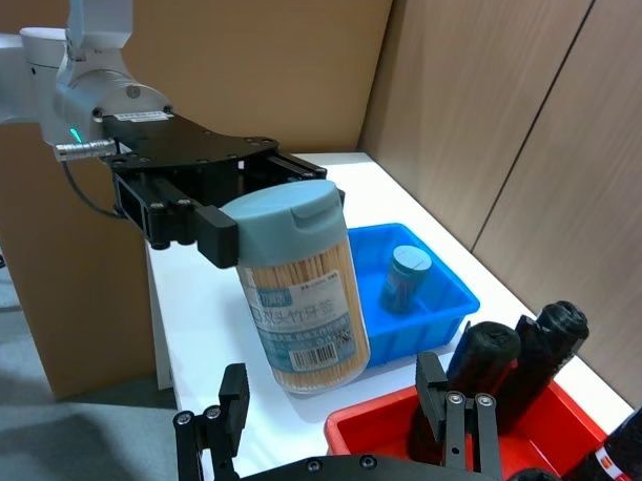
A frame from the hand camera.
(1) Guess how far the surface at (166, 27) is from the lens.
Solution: Approximately 648mm
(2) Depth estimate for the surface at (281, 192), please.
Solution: Approximately 169mm
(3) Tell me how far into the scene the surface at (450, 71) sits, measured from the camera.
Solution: Approximately 689mm
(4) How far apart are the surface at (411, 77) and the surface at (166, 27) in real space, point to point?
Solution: Approximately 432mm
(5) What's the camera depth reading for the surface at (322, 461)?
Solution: Approximately 116mm
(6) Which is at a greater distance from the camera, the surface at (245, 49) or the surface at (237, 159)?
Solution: The surface at (245, 49)
